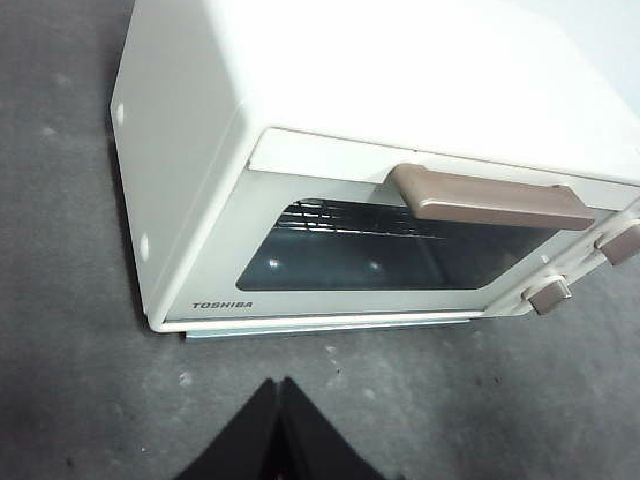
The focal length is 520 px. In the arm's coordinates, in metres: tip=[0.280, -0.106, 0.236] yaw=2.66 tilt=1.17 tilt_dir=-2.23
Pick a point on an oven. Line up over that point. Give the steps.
Oven: at (249, 82)
Where the gripper would land: below the image
Error right in the image ≈ -0.015 m
Error up in the image ≈ 0.133 m
Image right, in the arm's axes = (cos(yaw), sin(yaw)) = (cos(2.66), sin(2.66)) = (-0.886, 0.463)
Image up, in the arm's axes = (-sin(yaw), cos(yaw)) = (-0.463, -0.886)
Move = error right × image right + error up × image up = -0.015 × (-0.886, 0.463) + 0.133 × (-0.463, -0.886) = (-0.048, -0.125) m
New position = tip + move = (0.280, -0.106) + (-0.048, -0.125) = (0.232, -0.231) m
Distance to move = √((-0.048)² + (-0.125)²) = 0.134 m
Lined up before the move (within 0.02 m)? 0.134 ≥ 0.02, so no
